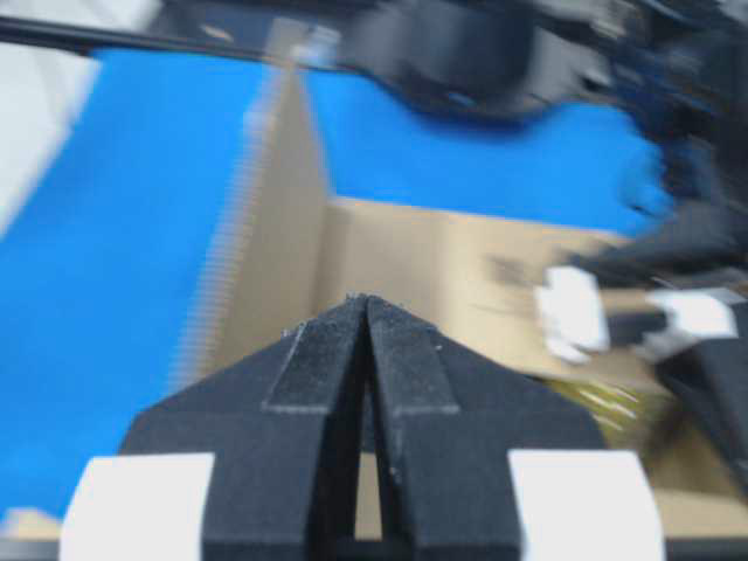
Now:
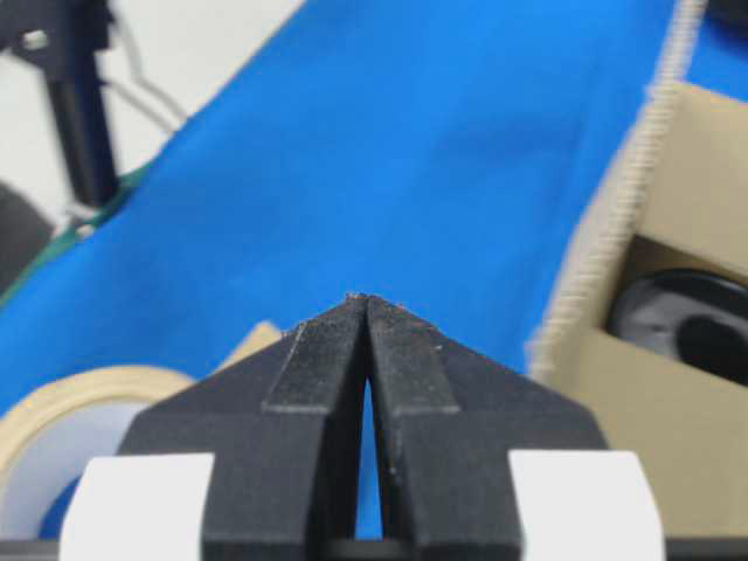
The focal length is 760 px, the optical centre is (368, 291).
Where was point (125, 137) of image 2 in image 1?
out of view
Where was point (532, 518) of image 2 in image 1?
on the gripper
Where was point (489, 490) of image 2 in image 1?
on the gripper
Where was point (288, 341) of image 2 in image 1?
on the gripper
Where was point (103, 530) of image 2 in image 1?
on the gripper
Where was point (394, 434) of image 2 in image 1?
on the gripper
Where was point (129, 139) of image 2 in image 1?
out of view
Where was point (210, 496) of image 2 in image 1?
on the gripper
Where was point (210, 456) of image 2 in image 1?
on the gripper
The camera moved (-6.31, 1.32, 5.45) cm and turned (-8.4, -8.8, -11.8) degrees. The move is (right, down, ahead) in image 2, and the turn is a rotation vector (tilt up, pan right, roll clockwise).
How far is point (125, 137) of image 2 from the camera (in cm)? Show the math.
In image 1: out of view, so can't triangulate
Estimated depth ≈ 50.2 cm
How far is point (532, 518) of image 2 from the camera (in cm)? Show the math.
In image 1: it moves with the camera, so can't triangulate
Estimated depth ≈ 7.8 cm
